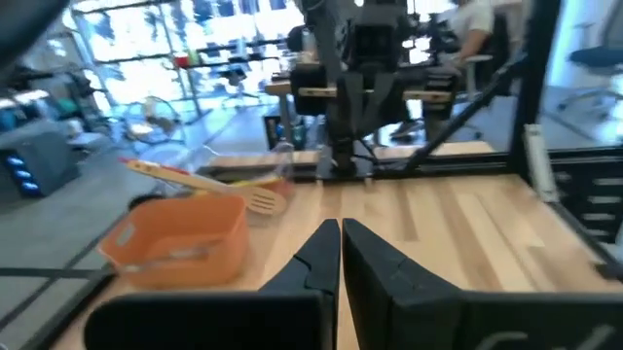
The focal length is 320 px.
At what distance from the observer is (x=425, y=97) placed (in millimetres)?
346

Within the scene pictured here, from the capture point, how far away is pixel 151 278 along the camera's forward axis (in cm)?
46.4

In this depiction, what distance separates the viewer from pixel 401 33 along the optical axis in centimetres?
33.6

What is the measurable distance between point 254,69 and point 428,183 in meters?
4.089

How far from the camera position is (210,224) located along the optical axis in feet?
1.853

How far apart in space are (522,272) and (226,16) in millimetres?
4520

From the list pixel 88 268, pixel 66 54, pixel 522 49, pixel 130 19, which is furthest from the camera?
pixel 130 19

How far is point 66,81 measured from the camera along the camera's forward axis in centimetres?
375.1

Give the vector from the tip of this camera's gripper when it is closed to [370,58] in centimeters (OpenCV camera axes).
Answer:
(5.4, -15.4, 24.5)

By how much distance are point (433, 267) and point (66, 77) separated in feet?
15.607

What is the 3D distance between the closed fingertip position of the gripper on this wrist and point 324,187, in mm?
587

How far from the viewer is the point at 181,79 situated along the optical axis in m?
4.393

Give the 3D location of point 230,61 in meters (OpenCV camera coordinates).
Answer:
(-1.131, -1.581, 4.266)

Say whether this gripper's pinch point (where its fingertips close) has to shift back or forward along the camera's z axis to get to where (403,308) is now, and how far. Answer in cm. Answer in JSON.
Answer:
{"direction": "back", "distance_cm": 5.6}

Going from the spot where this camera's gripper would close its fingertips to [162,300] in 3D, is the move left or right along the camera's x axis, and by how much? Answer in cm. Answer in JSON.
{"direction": "left", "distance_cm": 2.7}

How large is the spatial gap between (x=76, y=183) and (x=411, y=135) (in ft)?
10.965

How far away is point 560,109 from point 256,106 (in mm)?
3636

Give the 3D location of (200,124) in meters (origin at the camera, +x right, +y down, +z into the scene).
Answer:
(-1.566, -0.734, 4.343)

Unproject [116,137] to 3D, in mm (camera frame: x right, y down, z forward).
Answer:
(-2598, -534, 4122)

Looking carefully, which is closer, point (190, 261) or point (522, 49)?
point (190, 261)

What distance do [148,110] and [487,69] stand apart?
3589 millimetres

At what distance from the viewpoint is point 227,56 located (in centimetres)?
426.9

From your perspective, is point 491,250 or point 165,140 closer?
point 491,250

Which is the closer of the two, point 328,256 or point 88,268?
point 328,256

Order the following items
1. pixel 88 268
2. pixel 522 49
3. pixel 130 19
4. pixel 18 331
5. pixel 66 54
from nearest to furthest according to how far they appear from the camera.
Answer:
pixel 522 49, pixel 18 331, pixel 88 268, pixel 66 54, pixel 130 19

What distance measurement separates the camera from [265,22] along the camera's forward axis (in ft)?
13.452

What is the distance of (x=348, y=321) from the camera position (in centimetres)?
38.6
